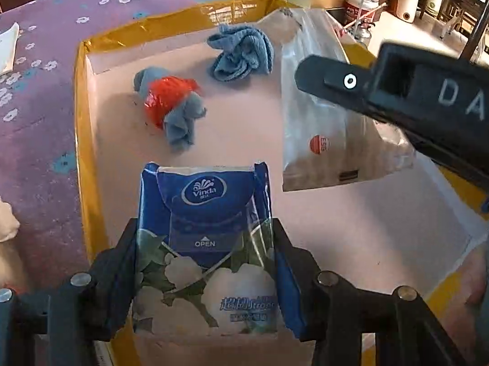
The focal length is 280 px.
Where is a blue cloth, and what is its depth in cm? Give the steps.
Location: (242, 53)
Edges: (219, 54), (273, 48)
Size in the image = sqrt((273 - 219)^2 + (54 - 48)^2) = 54 px
Physical size: about 4.7 cm
Depth = focal length * physical size / size in the image = 280 * 4.7 / 54 = 24.4 cm
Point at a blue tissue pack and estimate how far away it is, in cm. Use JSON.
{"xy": [205, 245], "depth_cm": 9.6}
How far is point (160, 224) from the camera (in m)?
0.10
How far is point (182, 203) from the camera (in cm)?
10.6
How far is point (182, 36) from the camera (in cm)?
27.8
